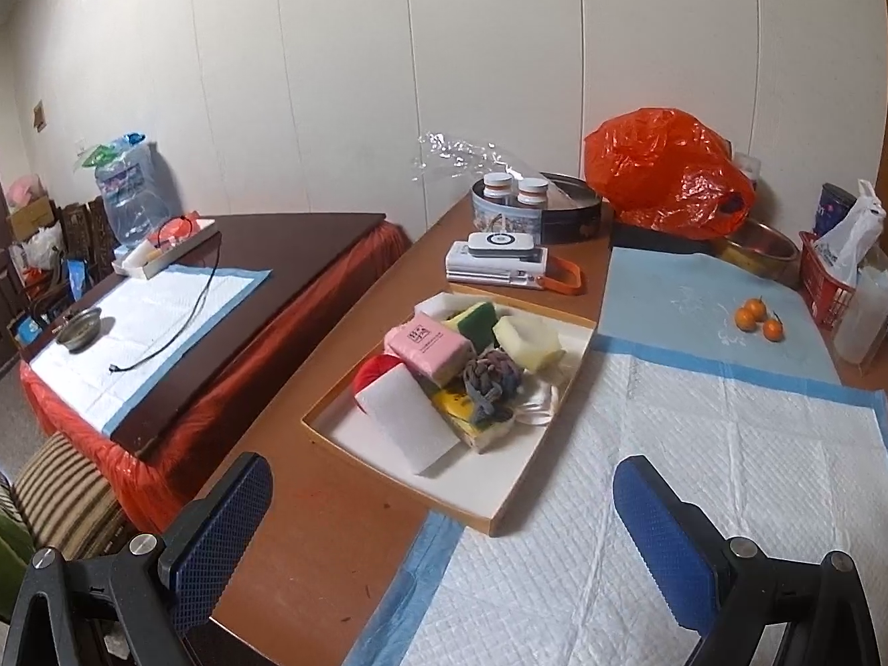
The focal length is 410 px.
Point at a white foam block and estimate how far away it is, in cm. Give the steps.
Location: (397, 404)
Edges: (377, 378), (436, 460)
Size in the image = sqrt((436 - 377)^2 + (460 - 378)^2) = 101 px
Actual size: about 8.9 cm
Depth = focal length * actual size / size in the image = 410 * 8.9 / 101 = 36.1 cm
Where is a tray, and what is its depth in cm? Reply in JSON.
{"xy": [471, 485], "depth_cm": 34.4}
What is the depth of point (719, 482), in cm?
31.4
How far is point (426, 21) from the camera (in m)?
0.720
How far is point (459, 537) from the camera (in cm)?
30.8
